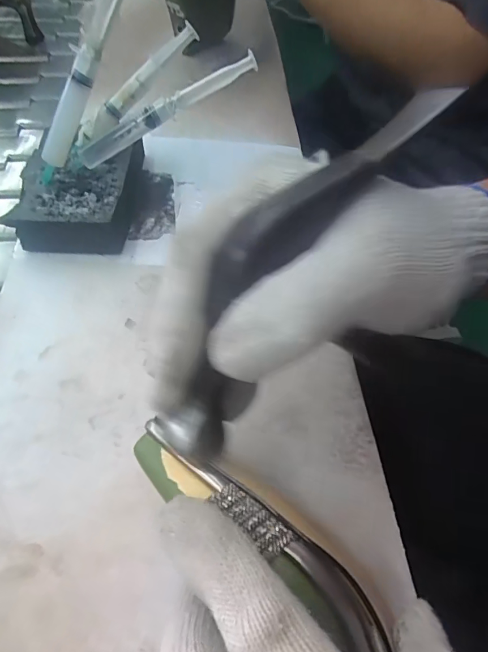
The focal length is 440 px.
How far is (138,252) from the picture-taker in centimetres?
34.9

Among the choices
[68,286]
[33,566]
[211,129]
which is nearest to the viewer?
[33,566]

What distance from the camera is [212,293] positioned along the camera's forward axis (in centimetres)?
16.2

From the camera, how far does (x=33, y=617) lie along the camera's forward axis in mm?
209

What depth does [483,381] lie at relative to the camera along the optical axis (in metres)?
0.47

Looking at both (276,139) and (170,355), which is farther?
(276,139)

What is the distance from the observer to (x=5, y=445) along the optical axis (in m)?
0.25

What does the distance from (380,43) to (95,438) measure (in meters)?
0.51

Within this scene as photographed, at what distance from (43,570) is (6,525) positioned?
0.104 feet

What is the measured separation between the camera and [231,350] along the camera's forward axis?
14.1 cm

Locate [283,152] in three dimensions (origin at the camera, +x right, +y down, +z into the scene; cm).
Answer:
(4.0, -17.2, 43.5)

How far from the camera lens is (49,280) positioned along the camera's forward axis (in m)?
0.33

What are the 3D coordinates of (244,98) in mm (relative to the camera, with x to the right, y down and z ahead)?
(0, -250, 482)

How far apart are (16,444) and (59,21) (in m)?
0.75

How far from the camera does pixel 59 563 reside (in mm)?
223

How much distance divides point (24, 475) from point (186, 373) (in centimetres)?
14.7

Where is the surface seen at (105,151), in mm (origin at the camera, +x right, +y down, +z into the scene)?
(-110, -139, 349)

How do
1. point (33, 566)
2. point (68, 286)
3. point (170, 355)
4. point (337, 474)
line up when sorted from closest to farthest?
point (170, 355), point (33, 566), point (337, 474), point (68, 286)

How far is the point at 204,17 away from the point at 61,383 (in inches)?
19.02

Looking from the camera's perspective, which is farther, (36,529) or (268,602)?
(36,529)

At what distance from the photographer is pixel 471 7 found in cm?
44.1

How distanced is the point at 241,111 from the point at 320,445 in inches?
14.60

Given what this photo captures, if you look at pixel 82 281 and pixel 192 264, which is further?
pixel 82 281
